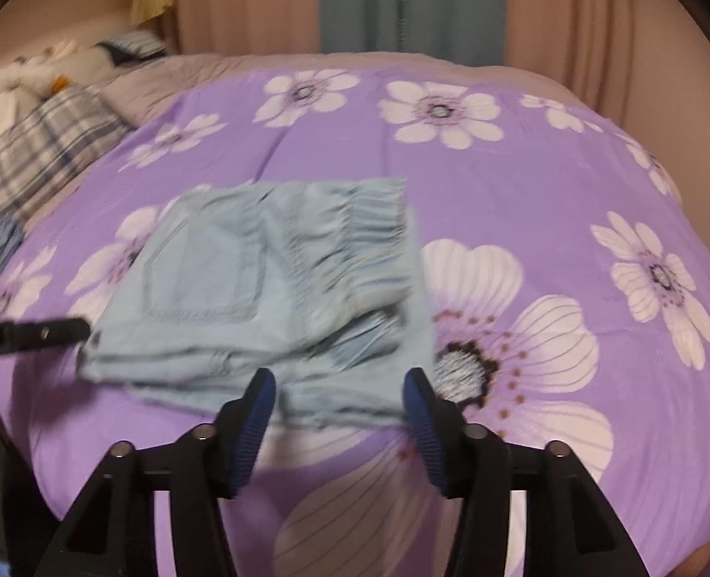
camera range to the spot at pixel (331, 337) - 136 millimetres.
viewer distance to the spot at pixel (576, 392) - 136 millimetres.
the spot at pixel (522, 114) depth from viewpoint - 437 millimetres.
